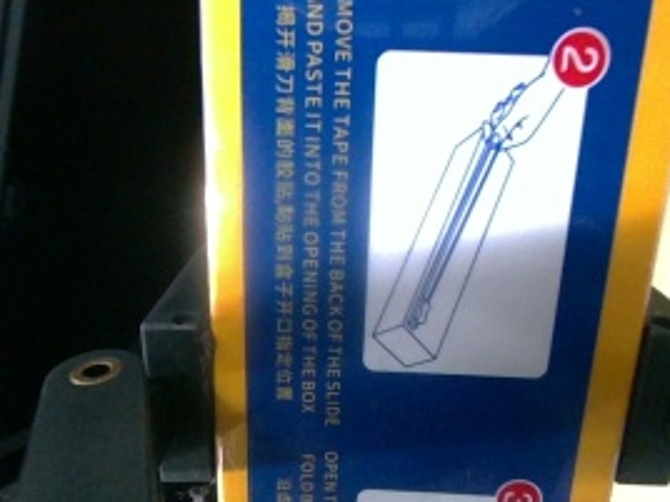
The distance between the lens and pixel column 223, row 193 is 7.0 centimetres.
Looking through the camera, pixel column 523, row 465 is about 7.9 centimetres away.
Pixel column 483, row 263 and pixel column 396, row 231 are 1.2 centimetres apart.
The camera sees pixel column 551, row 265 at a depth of 7.1 centimetres.
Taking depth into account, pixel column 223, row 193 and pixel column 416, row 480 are 5.0 centimetres apart.
